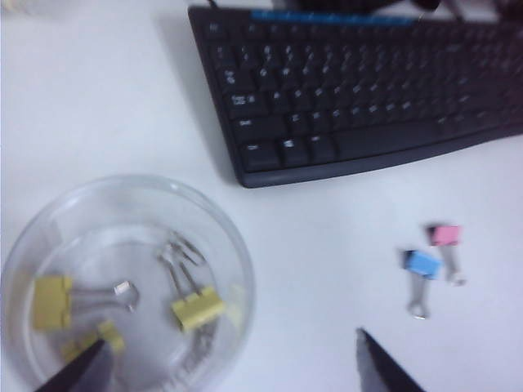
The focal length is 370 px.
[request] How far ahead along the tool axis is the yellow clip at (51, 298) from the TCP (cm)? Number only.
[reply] 7.7
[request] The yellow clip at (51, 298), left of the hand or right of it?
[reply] left
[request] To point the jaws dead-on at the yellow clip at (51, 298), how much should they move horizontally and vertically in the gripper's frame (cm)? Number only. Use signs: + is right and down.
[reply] (-10.3, 6.0)
